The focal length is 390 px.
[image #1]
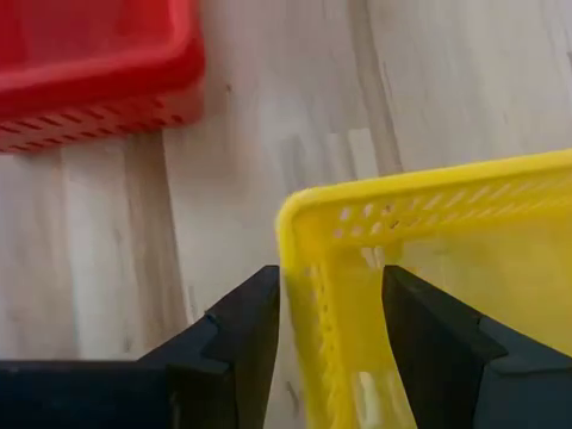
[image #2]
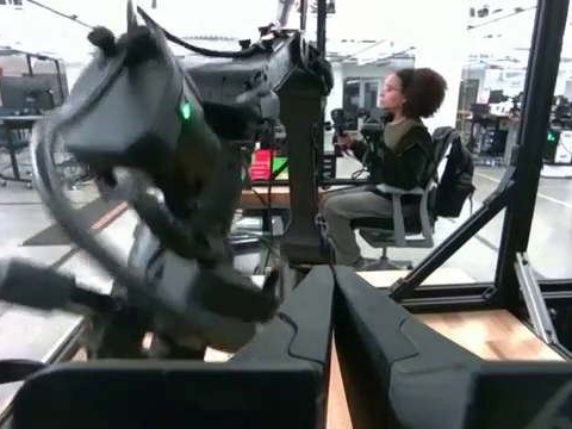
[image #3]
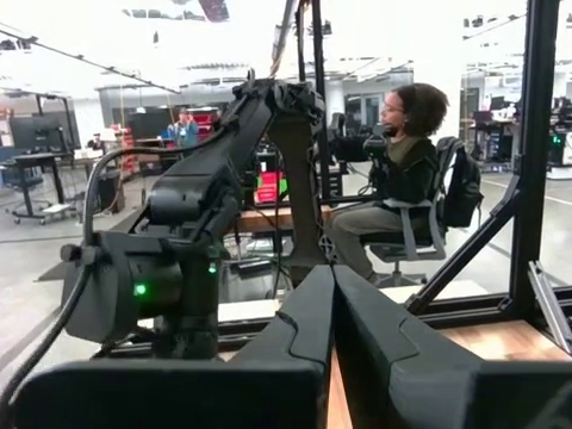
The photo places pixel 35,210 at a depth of 529.4 cm.
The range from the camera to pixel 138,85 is 497.6 cm.
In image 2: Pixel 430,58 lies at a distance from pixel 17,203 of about 513.4 cm.
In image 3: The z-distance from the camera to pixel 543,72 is 59.1 cm.
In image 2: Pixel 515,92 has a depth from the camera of 481.5 cm.
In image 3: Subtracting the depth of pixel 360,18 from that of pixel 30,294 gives -156.8 cm.
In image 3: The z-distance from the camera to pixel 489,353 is 59.8 cm.
